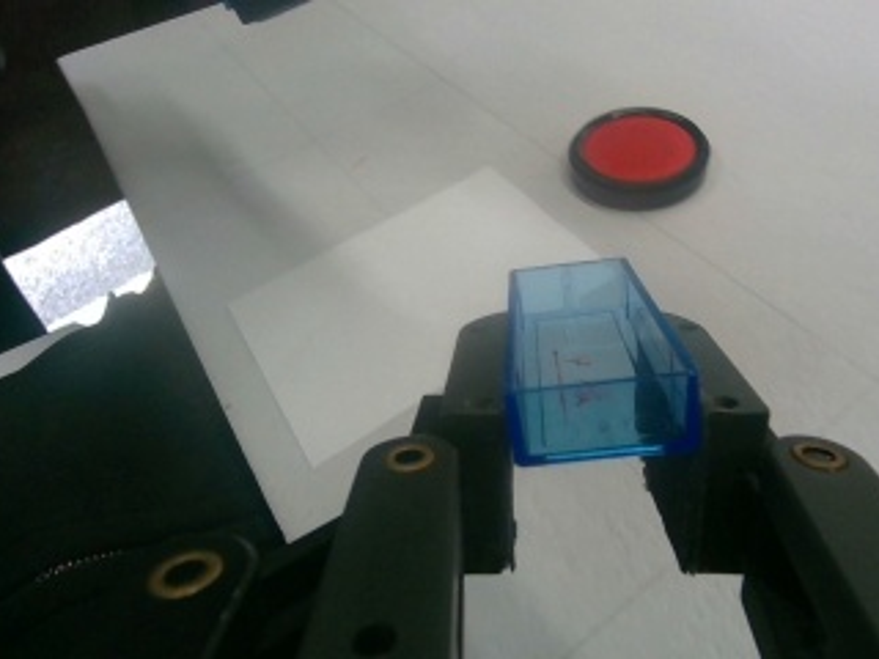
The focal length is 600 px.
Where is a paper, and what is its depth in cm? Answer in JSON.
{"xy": [347, 325], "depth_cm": 26.1}
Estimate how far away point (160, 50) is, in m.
0.45
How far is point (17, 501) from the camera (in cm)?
21.6
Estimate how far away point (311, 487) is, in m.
0.21
